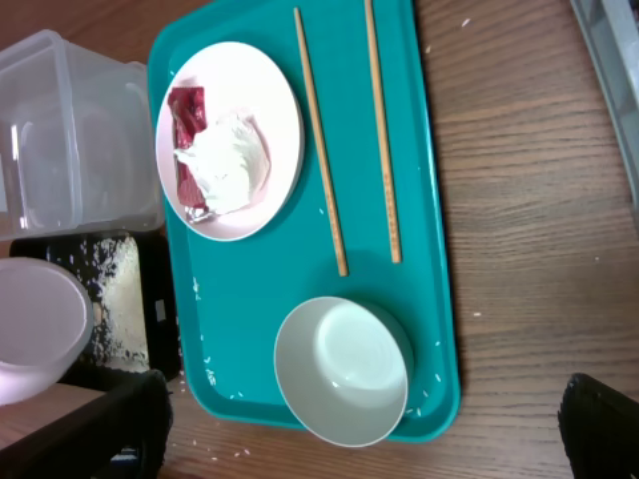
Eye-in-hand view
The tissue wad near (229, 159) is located 332 millimetres from the end effector's fingertips.
